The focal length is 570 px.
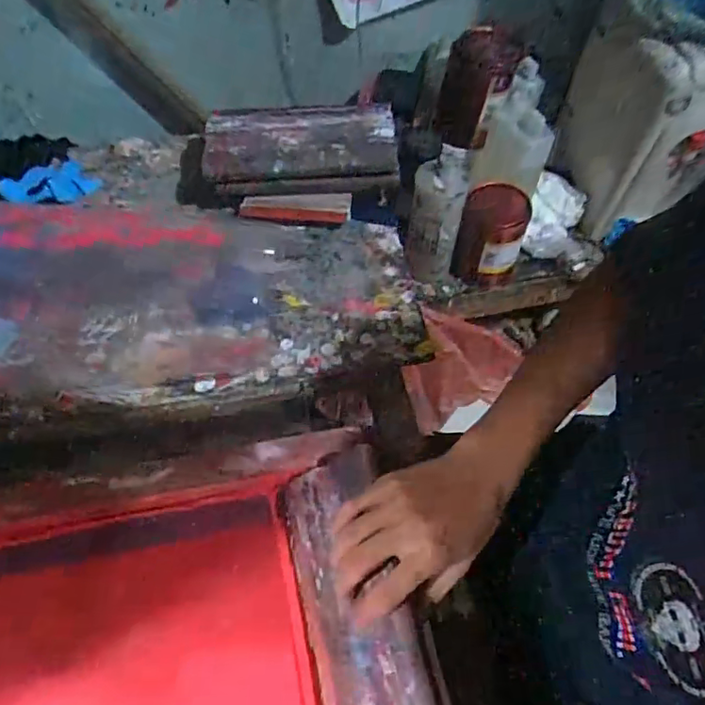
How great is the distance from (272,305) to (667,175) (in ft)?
2.197

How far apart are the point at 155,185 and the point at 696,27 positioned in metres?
0.750

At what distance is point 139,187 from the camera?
2.292 feet

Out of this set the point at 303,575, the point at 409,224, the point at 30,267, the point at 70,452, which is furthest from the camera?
the point at 409,224

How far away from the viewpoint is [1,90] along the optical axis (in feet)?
3.094

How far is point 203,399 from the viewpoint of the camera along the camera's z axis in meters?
0.563

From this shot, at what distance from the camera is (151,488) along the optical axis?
46.9 cm

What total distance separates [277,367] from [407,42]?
0.659 metres

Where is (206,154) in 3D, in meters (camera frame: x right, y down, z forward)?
(-0.158, -0.215, 0.623)

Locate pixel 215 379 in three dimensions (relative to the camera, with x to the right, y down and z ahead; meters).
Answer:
(-0.135, 0.026, 0.566)

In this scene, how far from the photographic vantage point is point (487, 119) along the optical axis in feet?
2.813

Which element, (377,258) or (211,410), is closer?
(211,410)

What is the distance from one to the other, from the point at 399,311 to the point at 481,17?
57.0cm

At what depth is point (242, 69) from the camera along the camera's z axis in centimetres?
103.8

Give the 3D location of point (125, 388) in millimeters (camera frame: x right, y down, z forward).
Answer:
(-223, 36, 563)

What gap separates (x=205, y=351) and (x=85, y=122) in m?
0.661

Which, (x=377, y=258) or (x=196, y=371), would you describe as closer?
(x=196, y=371)

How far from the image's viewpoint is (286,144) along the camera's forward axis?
629 millimetres

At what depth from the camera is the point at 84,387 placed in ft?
1.830

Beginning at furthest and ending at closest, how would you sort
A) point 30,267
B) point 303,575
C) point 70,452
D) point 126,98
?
point 126,98, point 30,267, point 70,452, point 303,575

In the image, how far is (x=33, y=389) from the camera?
1.800 ft

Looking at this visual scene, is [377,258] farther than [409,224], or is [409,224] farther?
[409,224]

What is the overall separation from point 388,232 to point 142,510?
387mm
